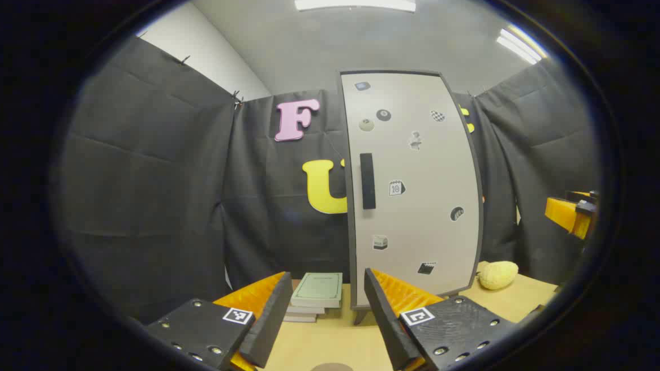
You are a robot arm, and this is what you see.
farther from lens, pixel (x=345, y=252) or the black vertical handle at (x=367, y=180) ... Pixel (x=345, y=252)
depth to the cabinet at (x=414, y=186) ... 45.6 cm
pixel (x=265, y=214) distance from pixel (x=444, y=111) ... 102.4 cm
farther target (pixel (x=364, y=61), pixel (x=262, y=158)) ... Pixel (x=364, y=61)
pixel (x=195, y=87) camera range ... 72.8 cm
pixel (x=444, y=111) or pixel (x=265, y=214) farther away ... Pixel (x=265, y=214)
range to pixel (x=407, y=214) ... 45.0 cm
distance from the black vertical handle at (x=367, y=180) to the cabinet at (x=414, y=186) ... 13.3 cm
